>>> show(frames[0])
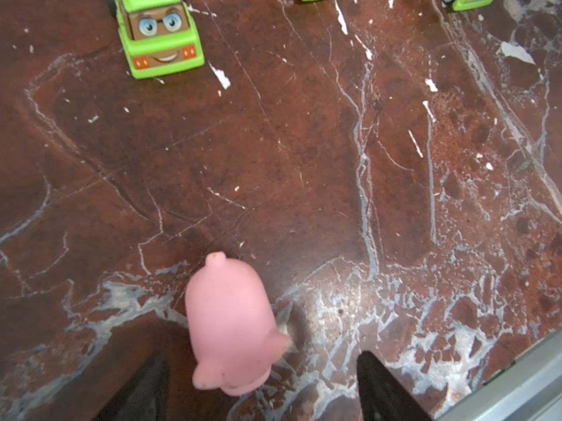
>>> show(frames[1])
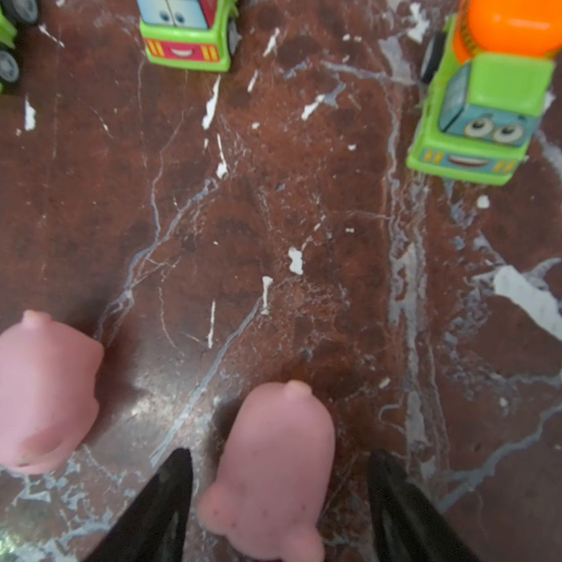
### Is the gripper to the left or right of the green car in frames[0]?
right

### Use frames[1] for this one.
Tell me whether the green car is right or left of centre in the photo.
right

